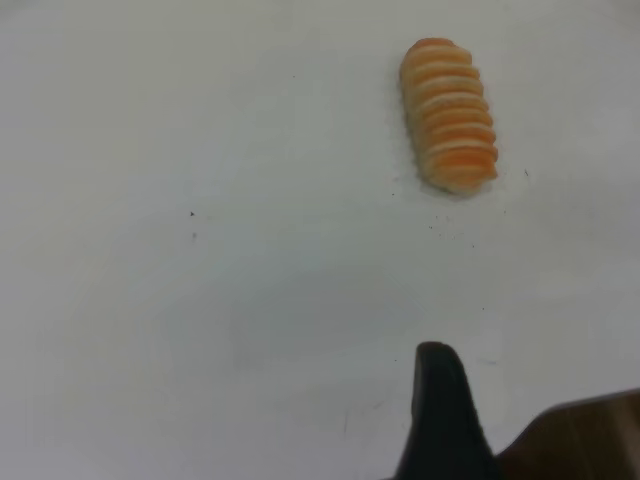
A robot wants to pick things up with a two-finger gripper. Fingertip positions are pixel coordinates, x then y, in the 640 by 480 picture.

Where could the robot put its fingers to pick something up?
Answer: [[397, 127], [499, 113]]

